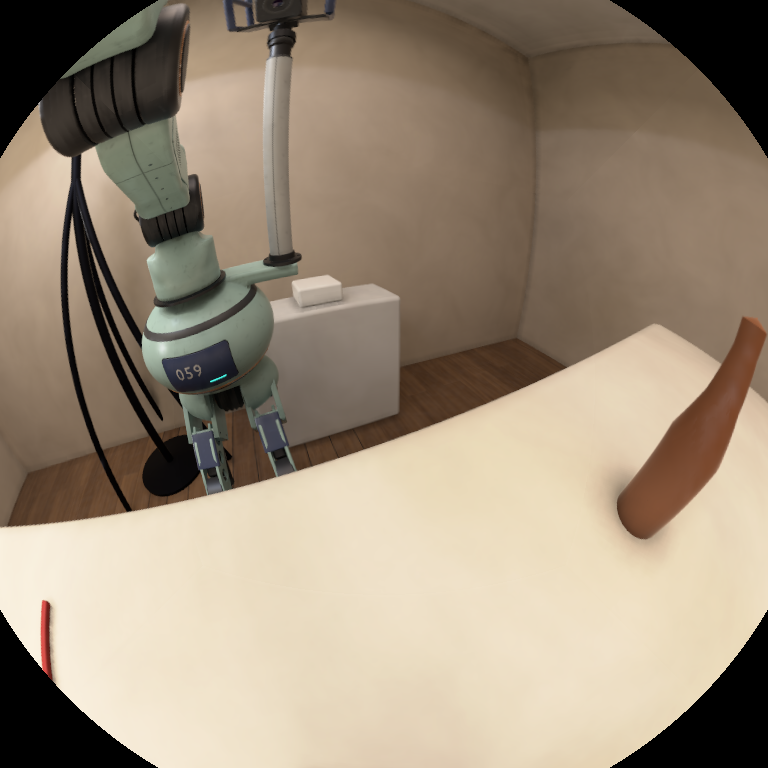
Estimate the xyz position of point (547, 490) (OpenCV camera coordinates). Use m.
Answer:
(0.142, 0.093, 0.191)

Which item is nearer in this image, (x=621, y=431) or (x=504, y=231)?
(x=621, y=431)

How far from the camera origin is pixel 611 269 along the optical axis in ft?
4.103

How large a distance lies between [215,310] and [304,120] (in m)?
1.211

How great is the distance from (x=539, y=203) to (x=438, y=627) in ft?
8.138

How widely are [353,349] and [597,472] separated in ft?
3.316

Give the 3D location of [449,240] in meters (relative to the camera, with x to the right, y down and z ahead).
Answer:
(0.418, -0.916, 1.511)

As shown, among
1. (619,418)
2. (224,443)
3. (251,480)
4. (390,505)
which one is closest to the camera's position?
(390,505)

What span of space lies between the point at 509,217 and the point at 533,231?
338 mm

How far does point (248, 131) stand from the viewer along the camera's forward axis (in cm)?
73.9

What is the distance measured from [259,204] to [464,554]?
143.2 centimetres

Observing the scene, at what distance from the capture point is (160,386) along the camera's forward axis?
1.170 metres

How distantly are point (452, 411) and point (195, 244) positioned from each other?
1.385 metres

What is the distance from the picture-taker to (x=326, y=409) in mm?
1218

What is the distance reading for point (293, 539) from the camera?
0.166m

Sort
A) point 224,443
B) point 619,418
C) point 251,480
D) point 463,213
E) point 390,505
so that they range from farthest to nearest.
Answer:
point 463,213 > point 224,443 > point 251,480 > point 619,418 > point 390,505

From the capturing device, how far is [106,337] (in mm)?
661

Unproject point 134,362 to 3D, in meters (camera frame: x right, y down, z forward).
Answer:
(-1.380, -0.119, 1.027)

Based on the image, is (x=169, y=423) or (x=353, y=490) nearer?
(x=353, y=490)

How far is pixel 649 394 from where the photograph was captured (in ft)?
0.958

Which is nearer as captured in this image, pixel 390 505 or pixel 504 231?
pixel 390 505

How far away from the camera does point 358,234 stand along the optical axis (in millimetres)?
1277

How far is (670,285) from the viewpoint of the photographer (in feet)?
2.876
